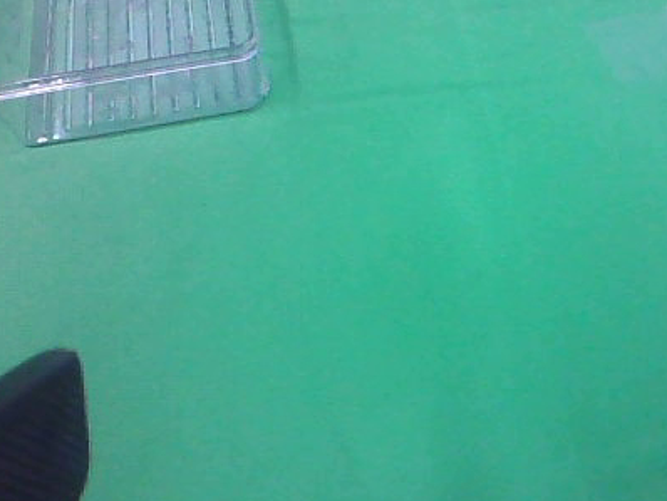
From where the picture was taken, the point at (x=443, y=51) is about 17.4in away.
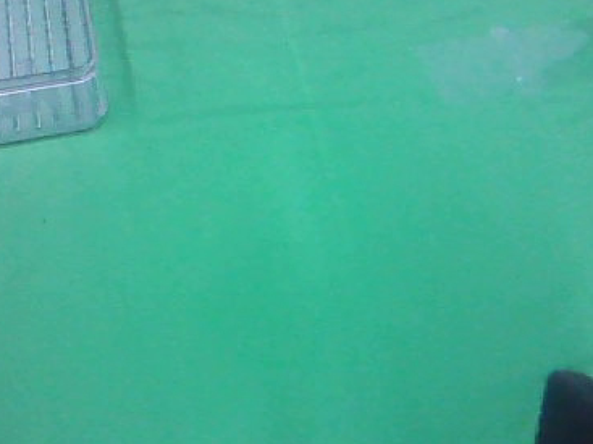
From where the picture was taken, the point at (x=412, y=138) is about 16.8in away.
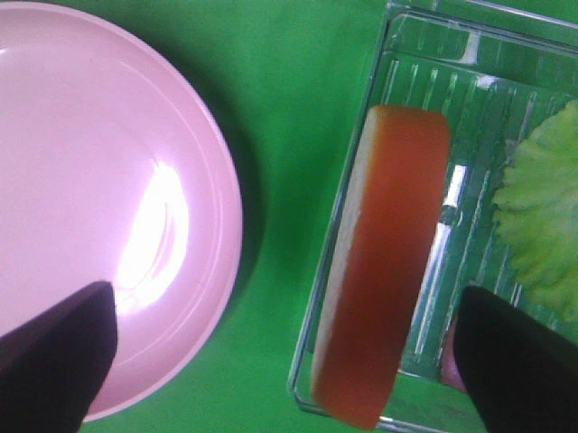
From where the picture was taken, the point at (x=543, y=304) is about 8.7in away.
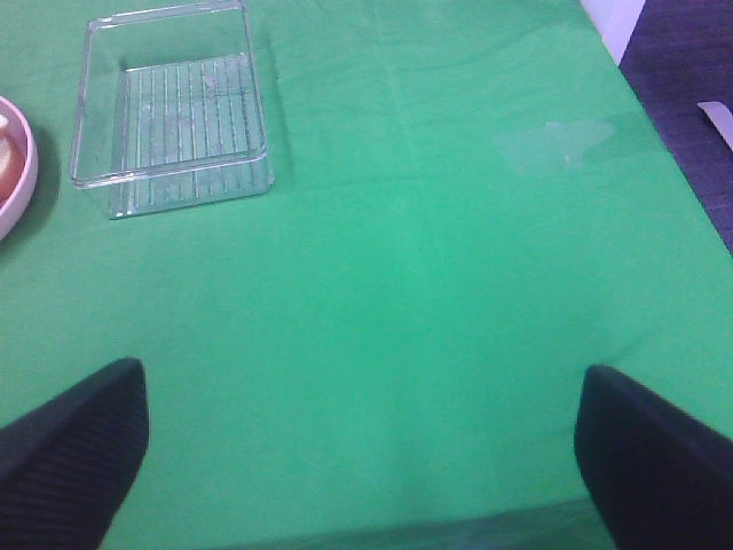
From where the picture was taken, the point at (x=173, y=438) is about 12.9in away.
